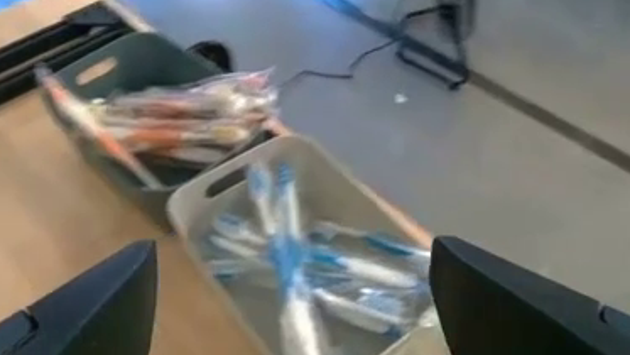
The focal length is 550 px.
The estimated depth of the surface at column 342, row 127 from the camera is 1.83 m.
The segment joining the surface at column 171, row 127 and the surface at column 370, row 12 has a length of 1.91 m.
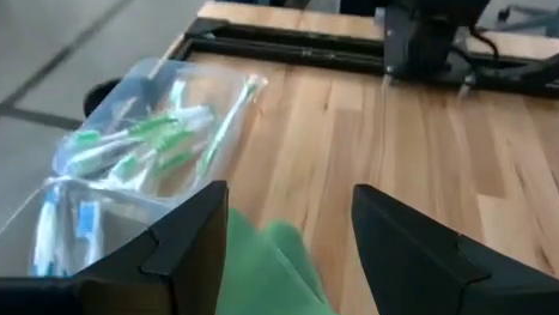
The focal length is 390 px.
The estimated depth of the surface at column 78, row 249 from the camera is 0.30 m.
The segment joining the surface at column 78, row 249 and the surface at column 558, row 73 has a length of 0.63 m.
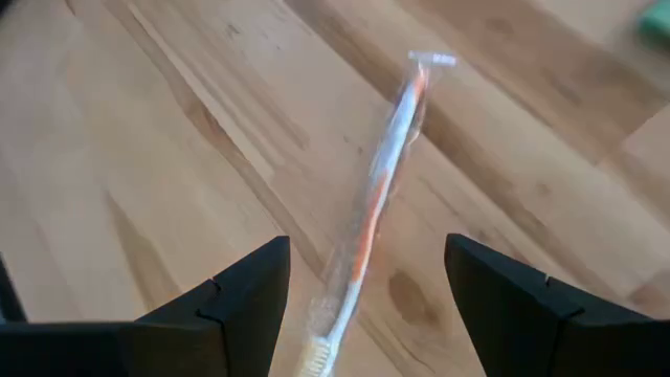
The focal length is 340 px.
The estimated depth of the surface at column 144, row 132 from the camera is 0.26 m.
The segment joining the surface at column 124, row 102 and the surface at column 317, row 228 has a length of 0.20 m.
